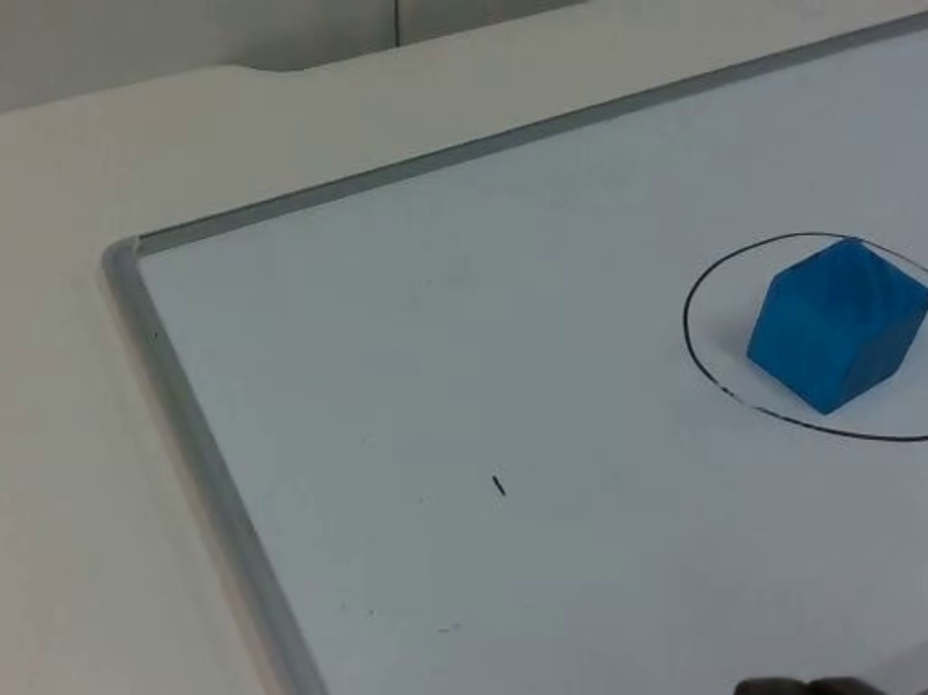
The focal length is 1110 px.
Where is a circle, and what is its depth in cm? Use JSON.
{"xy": [717, 333], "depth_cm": 54.3}
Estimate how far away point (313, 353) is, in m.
0.547
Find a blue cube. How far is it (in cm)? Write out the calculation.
Position in the image: (842, 315)
Opposite edges: (773, 281), (898, 367)
Size in pixels = √((898 − 773)² + (367 − 281)²) = 152 px
Actual size ≈ 7.1 cm
Depth = focal length × actual size ÷ size in pixels = 1110 × 7.1 ÷ 152 = 51.8 cm
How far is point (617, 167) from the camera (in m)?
0.637
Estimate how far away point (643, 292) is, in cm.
56.5
